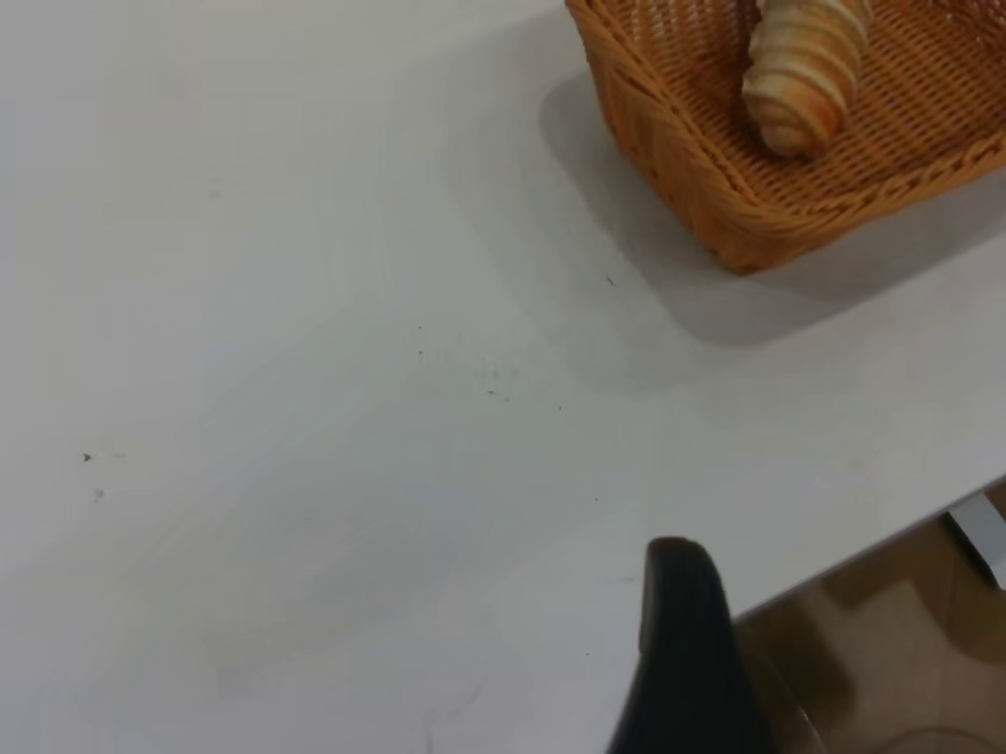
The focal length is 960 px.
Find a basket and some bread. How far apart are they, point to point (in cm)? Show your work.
Basket: pixel (923, 132), depth ≈ 52.7 cm
Bread: pixel (808, 43), depth ≈ 49.5 cm
Difference in the image plane ≈ 8.1 cm
Depth difference = 52.7 - 49.5 = 3.2 cm
Distance = √(difference in the image plane² + depth difference²) = √(8.1² + 3.2²) = 8.7 cm
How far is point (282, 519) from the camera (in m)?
0.442
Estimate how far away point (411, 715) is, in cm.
40.3
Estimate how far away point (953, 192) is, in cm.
53.2
